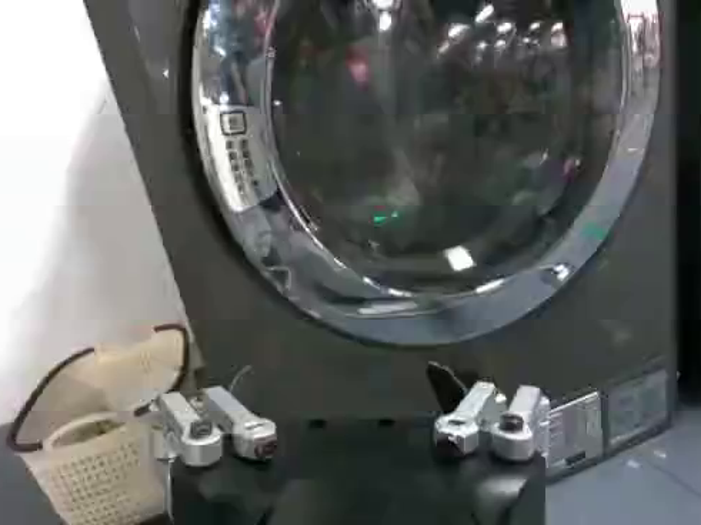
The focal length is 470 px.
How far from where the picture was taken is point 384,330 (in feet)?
1.73

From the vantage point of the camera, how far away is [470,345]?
623 mm

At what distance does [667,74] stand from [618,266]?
0.877ft

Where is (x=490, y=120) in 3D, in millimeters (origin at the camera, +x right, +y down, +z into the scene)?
(167, -171, 579)

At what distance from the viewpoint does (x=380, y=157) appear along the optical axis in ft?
1.82

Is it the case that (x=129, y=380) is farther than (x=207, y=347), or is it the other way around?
(x=129, y=380)

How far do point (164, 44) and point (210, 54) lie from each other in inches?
1.98

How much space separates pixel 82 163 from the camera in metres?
1.11

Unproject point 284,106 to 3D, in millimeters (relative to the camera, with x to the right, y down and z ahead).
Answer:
(-72, -169, 508)

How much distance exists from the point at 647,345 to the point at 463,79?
0.48 metres

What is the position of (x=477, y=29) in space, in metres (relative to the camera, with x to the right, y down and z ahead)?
(0.143, -0.265, 0.544)

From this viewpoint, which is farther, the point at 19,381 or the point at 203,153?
the point at 19,381

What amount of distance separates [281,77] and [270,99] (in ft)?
0.10

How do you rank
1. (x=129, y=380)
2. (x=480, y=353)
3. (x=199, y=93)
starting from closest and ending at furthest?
(x=199, y=93), (x=480, y=353), (x=129, y=380)

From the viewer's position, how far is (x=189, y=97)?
47.0 centimetres

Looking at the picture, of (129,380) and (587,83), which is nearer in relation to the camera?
(587,83)

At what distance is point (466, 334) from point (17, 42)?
3.819ft

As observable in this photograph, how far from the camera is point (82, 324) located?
44.89 inches

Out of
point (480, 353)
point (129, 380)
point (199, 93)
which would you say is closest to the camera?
point (199, 93)

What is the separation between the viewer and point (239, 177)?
47.6 centimetres

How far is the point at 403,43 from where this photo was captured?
1.728 ft

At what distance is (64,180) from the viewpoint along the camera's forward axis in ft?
3.60

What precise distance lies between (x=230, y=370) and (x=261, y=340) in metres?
0.05
